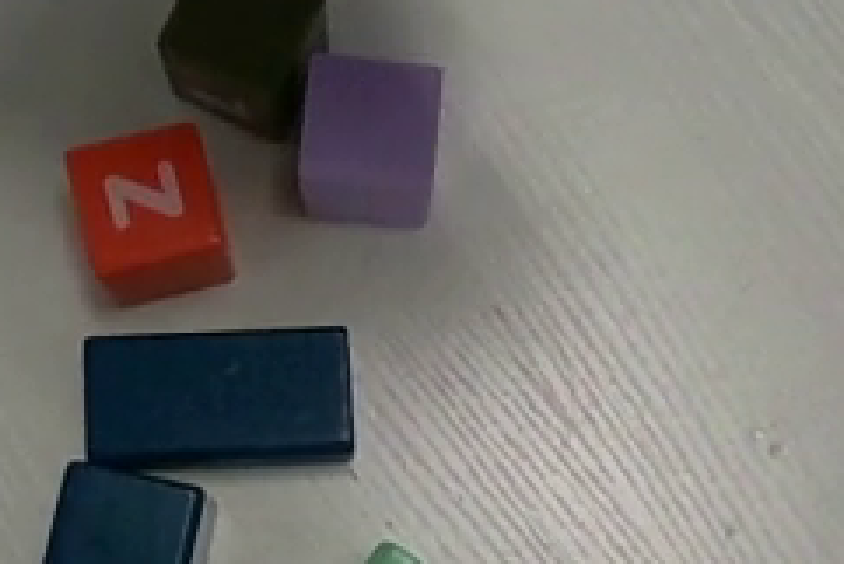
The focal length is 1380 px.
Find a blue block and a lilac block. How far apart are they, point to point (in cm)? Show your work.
Blue block: at (257, 394), depth ≈ 30.9 cm
Lilac block: at (372, 110), depth ≈ 30.4 cm
Gap in the image plane ≈ 6.8 cm
Depth gap = 30.9 − 30.4 = 0.5 cm
Total distance = √(gap in the image plane² + depth gap²) = √(6.8² + 0.5²) = 6.8 cm
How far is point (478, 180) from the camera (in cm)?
33.5
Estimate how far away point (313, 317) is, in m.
0.33
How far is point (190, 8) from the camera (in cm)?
30.5
